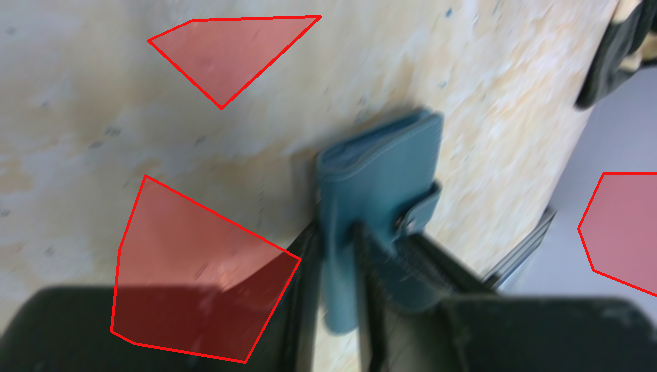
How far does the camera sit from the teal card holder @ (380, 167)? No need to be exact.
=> 14 cm
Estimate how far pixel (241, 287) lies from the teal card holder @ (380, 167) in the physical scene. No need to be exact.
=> 8 cm
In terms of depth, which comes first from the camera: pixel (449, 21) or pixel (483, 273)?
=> pixel (449, 21)
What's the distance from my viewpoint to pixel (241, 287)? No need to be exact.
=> 8 cm
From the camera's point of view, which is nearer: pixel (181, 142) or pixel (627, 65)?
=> pixel (181, 142)
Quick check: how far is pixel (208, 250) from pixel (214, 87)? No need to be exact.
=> 6 cm
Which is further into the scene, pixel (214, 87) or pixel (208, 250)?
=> pixel (208, 250)
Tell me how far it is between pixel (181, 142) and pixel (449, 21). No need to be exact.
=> 13 cm
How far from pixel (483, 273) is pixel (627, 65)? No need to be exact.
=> 30 cm
